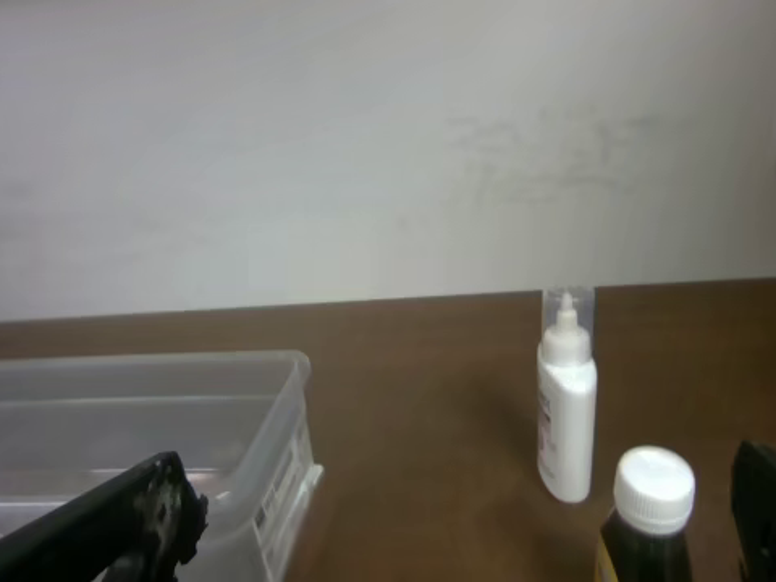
Prompt: Would a student be correct in claiming the camera is closer to the white bottle seen at (566, 369) than to the small dark bottle seen at (642, 547)?
Response: No.

Prompt: Looking through the wrist camera, on which side of the gripper would you find the small dark bottle seen at (642, 547): left or right?
Response: Right.

